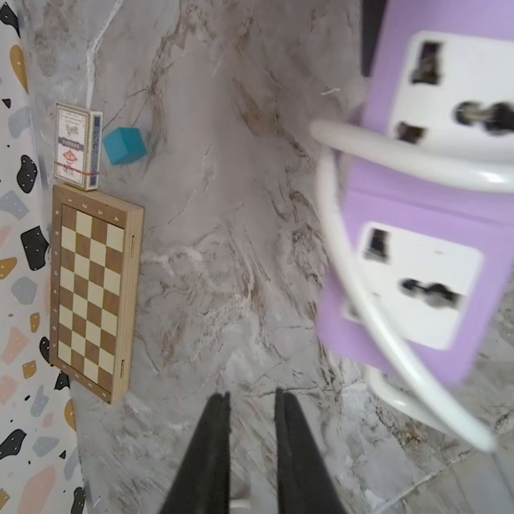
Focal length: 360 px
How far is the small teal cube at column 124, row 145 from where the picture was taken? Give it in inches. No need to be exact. I'd estimate 15 inches.
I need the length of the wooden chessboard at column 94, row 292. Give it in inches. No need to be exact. It's 9 inches long.
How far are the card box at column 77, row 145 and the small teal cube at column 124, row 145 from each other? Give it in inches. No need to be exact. They're about 3 inches apart.
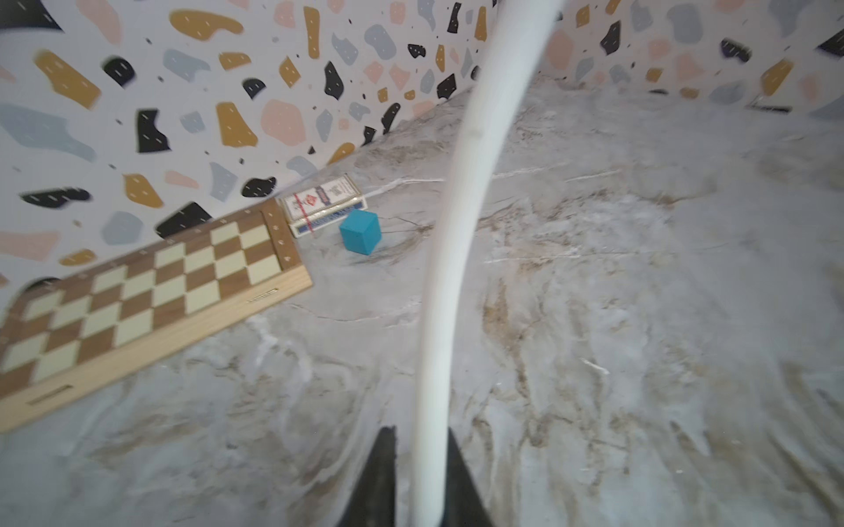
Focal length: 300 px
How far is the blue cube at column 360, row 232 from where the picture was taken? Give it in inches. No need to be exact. I'd estimate 11 inches.
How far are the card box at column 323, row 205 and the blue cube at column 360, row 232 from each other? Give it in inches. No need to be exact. They're about 3 inches apart.
